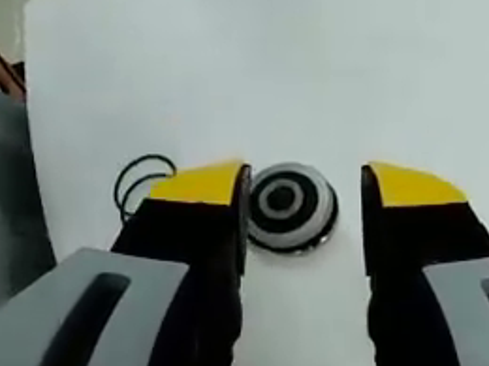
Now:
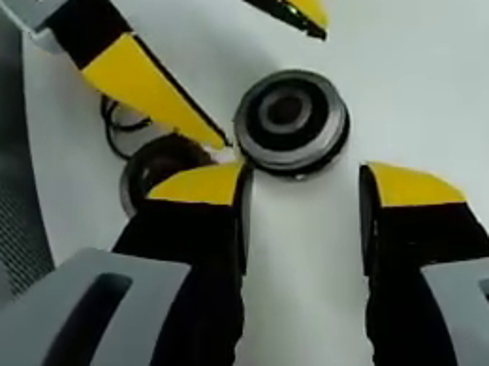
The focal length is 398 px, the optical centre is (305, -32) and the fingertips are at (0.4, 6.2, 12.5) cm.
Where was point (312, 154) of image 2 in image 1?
[307, 233]
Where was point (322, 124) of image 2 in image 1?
[314, 208]
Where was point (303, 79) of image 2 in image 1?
[295, 172]
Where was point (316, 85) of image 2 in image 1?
[307, 176]
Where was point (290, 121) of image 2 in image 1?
[286, 207]
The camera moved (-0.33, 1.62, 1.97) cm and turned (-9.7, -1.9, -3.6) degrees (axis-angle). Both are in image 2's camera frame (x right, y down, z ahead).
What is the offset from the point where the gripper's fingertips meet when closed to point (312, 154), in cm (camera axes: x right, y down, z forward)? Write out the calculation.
Same point in image 1: (307, 233)
Lens distortion: too large to triangulate
Depth by eye ~ 12.7 cm
Right of the camera ~ 0.2 cm
Down from the camera ~ 6.5 cm
From the fingertips = (right, down, depth) - fingertips = (0.2, 6.5, 12.7) - (0.4, 6.2, 12.5) = (-0.2, 0.3, 0.2) cm
Would the fingertips close on that exact spot? yes
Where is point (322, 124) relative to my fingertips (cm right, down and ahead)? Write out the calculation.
Same point in image 1: (314, 208)
Lens distortion: too large to triangulate
Depth by eye ~ 13.3 cm
Right of the camera ~ 0.6 cm
Down from the camera ~ 5.6 cm
From the fingertips = (right, down, depth) - fingertips = (0.6, 5.6, 13.3) - (0.4, 6.2, 12.5) = (0.2, -0.6, 0.8) cm
Would the fingertips close on that exact spot? maybe
